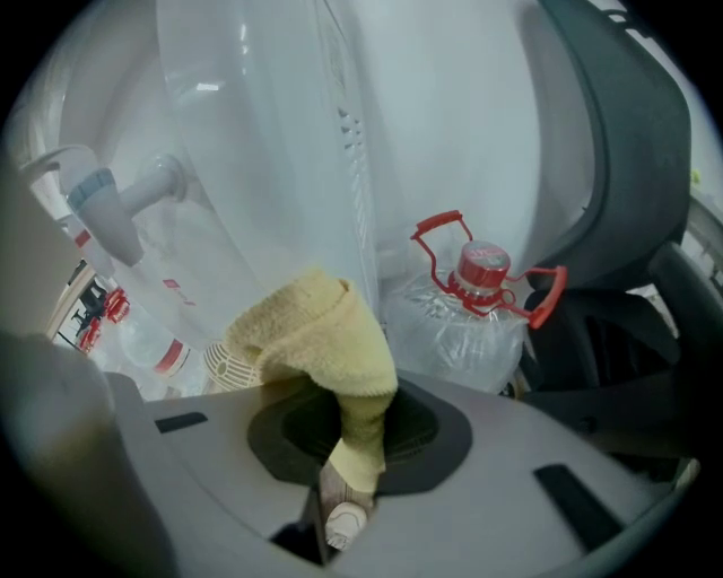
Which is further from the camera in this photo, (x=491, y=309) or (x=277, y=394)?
(x=491, y=309)

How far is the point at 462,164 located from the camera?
0.23 meters

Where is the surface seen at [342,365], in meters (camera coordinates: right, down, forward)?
(-0.009, 0.036, 0.072)

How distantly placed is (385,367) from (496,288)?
0.17m

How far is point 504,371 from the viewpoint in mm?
176

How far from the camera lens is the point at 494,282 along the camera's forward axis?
156 millimetres

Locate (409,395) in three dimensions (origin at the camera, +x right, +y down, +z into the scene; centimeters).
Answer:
(2.1, 5.1, 6.9)

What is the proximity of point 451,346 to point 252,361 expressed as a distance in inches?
8.25

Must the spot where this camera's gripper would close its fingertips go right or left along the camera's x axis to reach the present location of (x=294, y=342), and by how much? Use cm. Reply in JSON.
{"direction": "left", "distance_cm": 2.4}

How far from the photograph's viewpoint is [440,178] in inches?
9.97

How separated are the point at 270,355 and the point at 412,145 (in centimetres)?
32.5

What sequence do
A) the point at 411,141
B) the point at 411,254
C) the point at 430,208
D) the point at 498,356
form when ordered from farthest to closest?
the point at 411,254, the point at 430,208, the point at 411,141, the point at 498,356

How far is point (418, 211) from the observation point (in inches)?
11.63

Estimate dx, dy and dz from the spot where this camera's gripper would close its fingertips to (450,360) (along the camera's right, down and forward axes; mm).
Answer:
(118, 45, 88)

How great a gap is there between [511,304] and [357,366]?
0.687ft

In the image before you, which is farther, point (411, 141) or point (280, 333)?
point (411, 141)

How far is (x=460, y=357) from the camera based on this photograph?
18.9 centimetres

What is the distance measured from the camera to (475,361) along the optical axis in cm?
18.2

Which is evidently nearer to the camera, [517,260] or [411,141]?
[411,141]

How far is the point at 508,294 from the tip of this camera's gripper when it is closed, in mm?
207

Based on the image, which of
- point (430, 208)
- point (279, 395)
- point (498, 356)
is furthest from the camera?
point (430, 208)

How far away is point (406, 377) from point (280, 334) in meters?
0.07

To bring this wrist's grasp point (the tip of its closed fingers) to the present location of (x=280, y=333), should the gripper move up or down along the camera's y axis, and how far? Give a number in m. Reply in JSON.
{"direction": "up", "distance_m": 0.030}

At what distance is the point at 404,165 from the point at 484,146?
14.3 centimetres

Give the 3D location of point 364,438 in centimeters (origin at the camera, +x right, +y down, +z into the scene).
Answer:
(0.1, 9.0, 7.9)

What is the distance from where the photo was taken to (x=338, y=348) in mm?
73

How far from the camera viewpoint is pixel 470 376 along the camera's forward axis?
0.18 m
